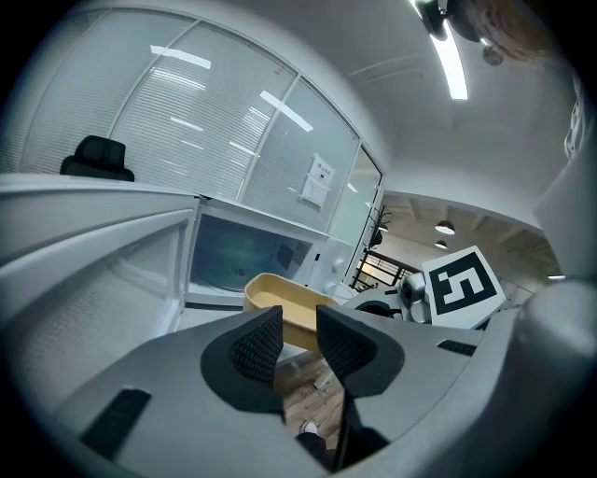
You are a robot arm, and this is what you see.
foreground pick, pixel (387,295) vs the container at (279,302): Pixel (387,295).
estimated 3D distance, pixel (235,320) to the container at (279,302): 8.3 in.
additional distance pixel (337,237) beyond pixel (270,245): 52.6 in.
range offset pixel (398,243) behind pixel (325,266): 135.7 in.
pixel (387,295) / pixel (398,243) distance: 186.8 in.
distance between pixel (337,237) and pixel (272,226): 66.6 in.
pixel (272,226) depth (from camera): 12.2 in.
